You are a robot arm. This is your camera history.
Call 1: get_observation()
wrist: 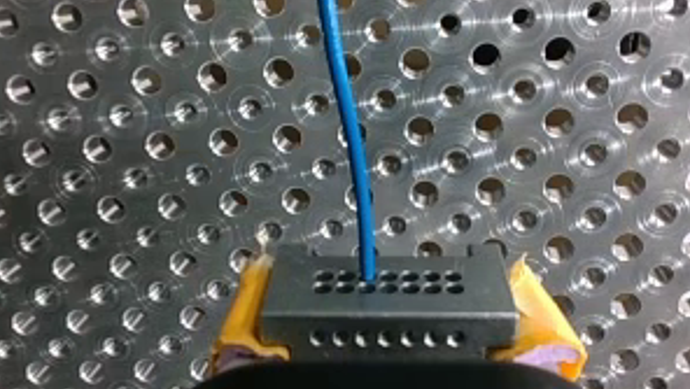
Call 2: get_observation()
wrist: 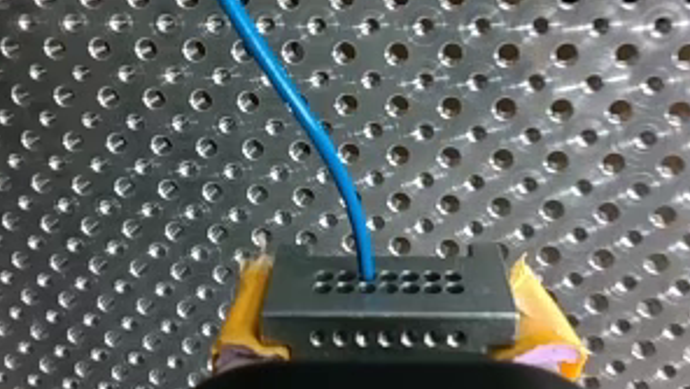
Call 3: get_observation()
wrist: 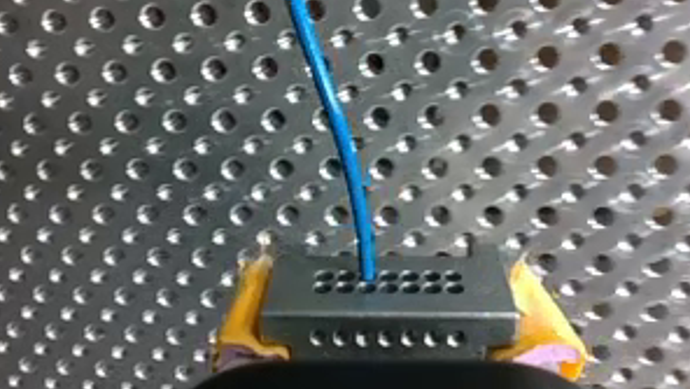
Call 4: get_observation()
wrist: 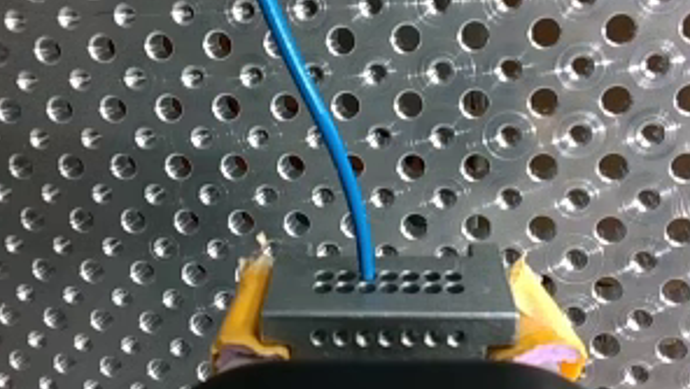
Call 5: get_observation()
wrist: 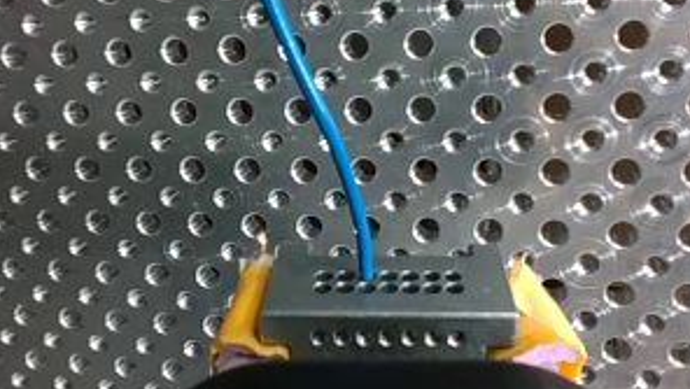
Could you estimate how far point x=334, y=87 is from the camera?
8.7 inches.
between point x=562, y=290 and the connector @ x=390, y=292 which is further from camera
Point x=562, y=290.
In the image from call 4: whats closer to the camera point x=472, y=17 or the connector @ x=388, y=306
The connector @ x=388, y=306.
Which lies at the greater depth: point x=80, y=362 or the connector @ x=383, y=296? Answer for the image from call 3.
Point x=80, y=362.
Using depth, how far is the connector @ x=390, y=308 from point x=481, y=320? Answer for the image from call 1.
0.5 inches.
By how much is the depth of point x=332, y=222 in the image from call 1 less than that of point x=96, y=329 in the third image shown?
4.3 inches.
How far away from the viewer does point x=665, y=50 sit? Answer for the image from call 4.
7.5 inches.
